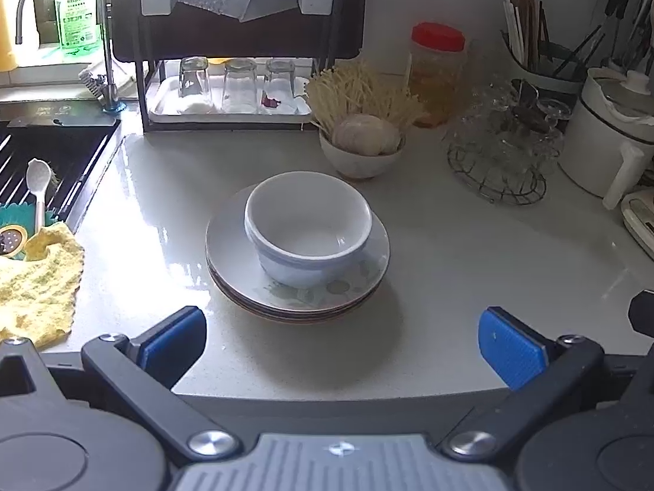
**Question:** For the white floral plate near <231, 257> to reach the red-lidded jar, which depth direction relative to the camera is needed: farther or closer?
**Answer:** farther

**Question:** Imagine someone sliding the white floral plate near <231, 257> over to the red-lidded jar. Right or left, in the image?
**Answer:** right

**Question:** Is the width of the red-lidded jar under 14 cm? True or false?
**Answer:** True.

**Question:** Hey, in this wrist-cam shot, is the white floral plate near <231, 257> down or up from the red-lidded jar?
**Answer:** down

